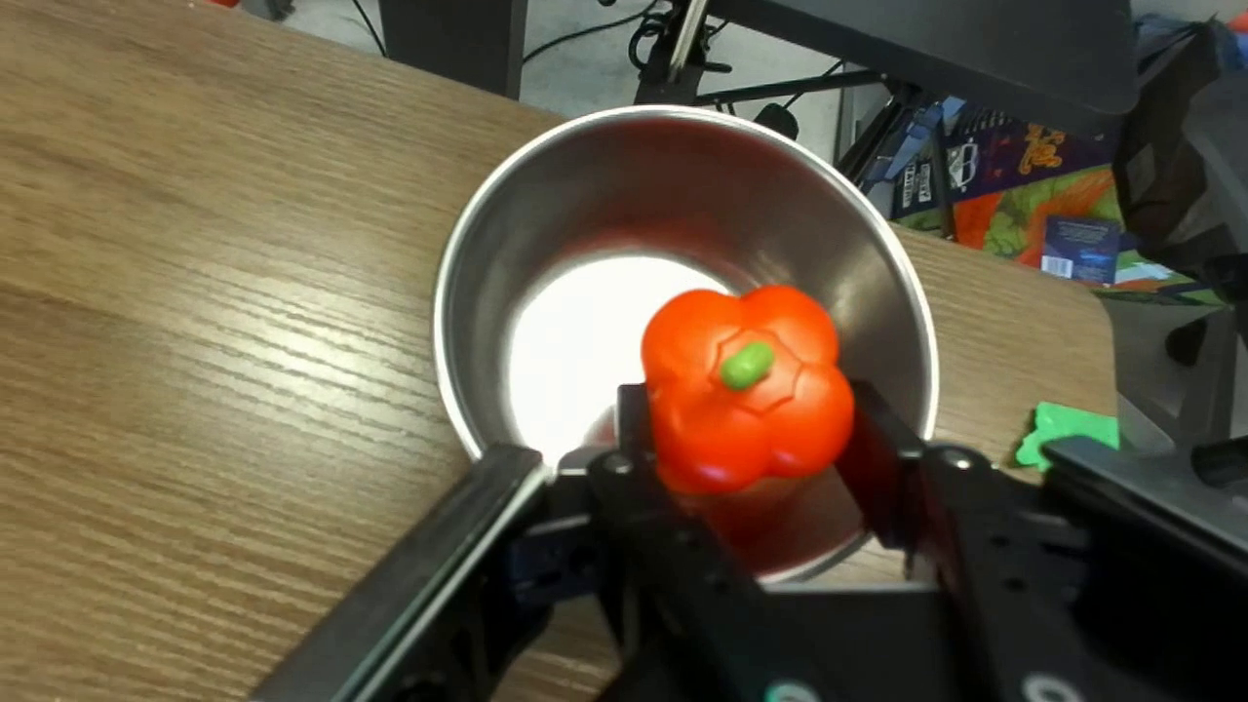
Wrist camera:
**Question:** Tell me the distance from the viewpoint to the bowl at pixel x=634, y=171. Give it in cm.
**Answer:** 20.4 centimeters, roughly.

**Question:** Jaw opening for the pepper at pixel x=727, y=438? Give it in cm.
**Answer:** Probably around 4.3 centimeters.

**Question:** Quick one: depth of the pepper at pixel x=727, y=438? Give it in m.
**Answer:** I'd estimate 0.148 meters.

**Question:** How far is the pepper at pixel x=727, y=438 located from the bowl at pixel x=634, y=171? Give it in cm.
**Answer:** Straight line: 9.2 centimeters.

